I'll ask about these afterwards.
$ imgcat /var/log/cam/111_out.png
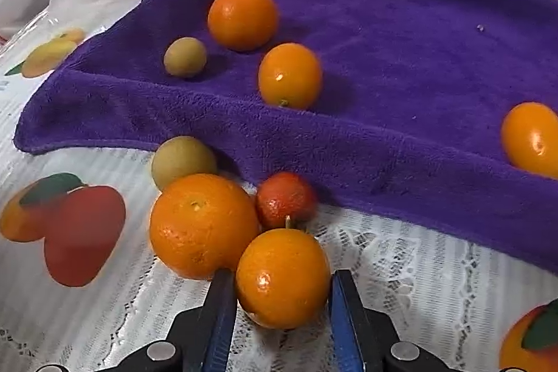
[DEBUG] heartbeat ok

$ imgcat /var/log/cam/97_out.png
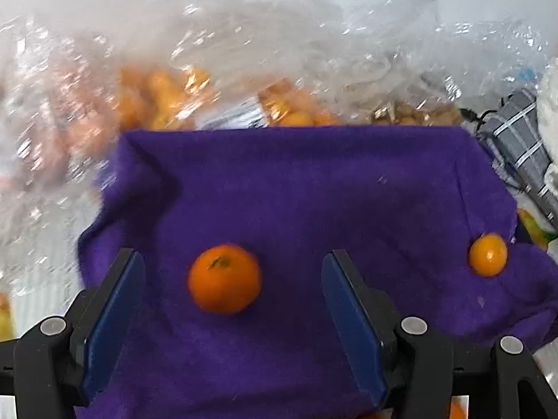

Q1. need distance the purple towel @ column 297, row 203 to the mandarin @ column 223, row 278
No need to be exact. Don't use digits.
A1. ten centimetres

